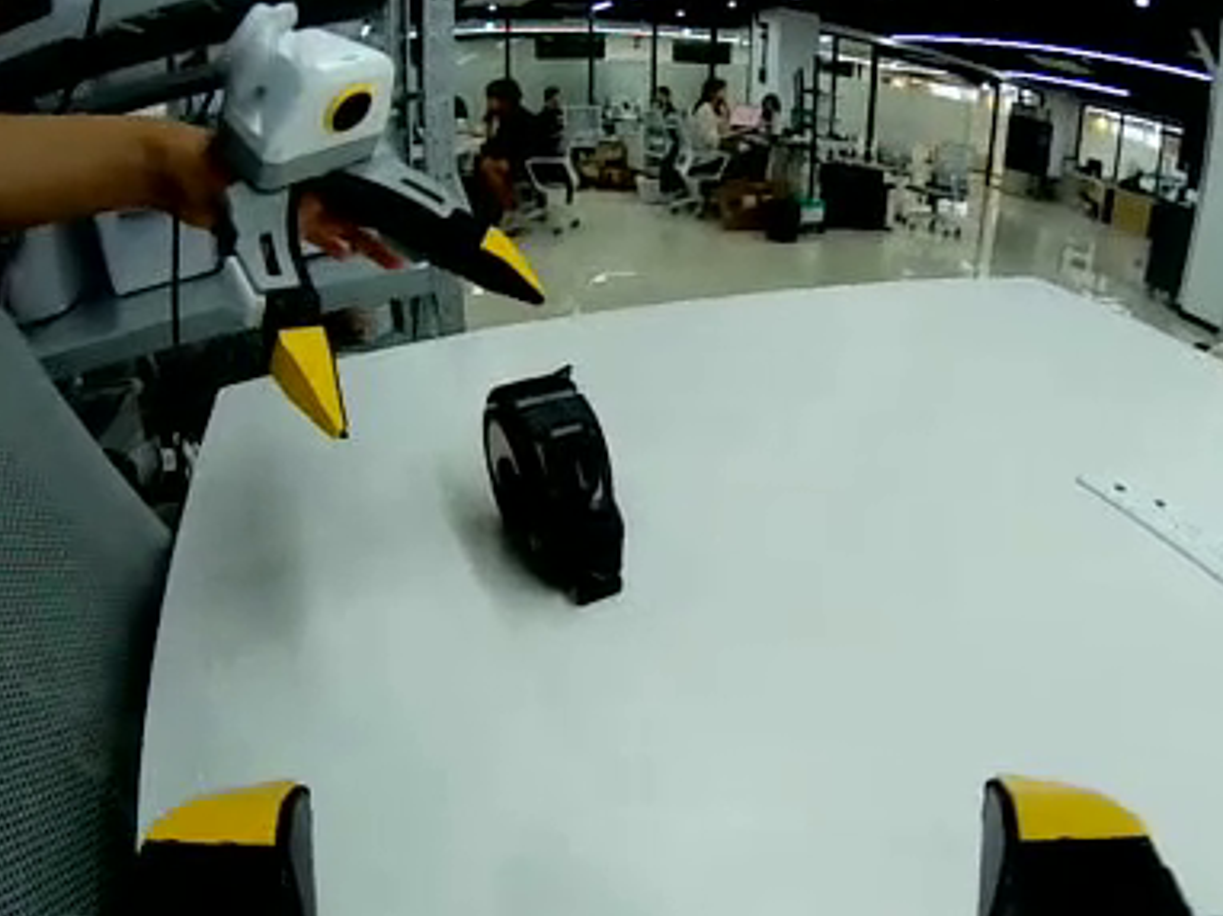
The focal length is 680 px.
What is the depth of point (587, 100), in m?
5.641
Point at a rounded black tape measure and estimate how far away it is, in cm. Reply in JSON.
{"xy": [545, 440], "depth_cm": 30.1}
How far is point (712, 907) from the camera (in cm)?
18.7
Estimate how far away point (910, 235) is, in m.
4.891
